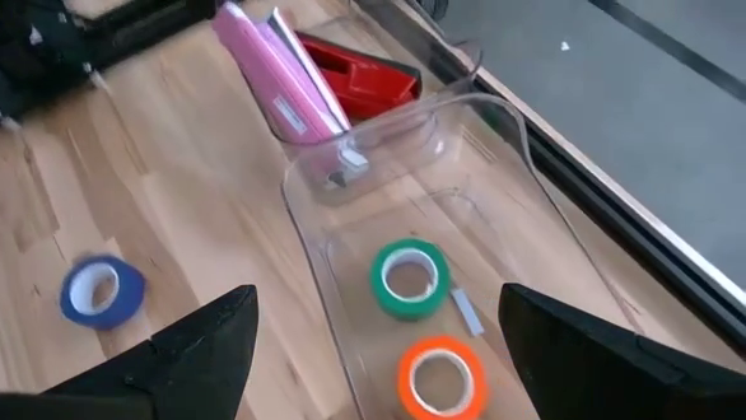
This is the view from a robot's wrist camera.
Question: Is the gripper more to the left than the blue tape roll at [102, 267] is?
Answer: no

Question: The blue tape roll at [102, 267]: still ahead of the fingertips after they advance 50 centimeters in the direction they face?
Answer: no

Question: Along the approach axis only, how far from the fingertips to the orange tape roll at [444, 348]?
Answer: 14.9 centimeters

Question: Distance from the end of the fingers to the pink stapler at [297, 101], please.
Answer: 26.3 centimeters

Question: Forward gap along the tool axis between gripper tips and the green tape roll at [410, 250]?
Answer: 20.5 centimeters

Question: Report the horizontal and vertical correction that brings the gripper in line with the orange tape roll at [444, 348].
Answer: right: 5.9 centimeters, down: 12.6 centimeters

Question: is the green tape roll at [410, 250] more right than the gripper fingers
Answer: yes

